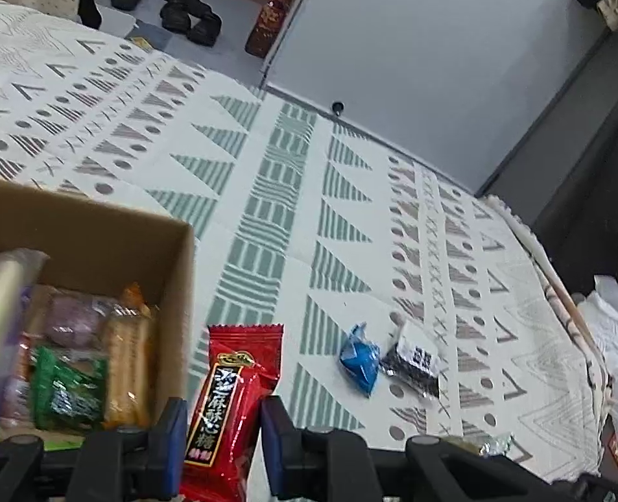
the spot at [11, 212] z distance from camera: 26 cm
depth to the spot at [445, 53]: 151 cm
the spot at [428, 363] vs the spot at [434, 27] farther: The spot at [434, 27]
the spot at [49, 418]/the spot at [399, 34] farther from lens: The spot at [399, 34]
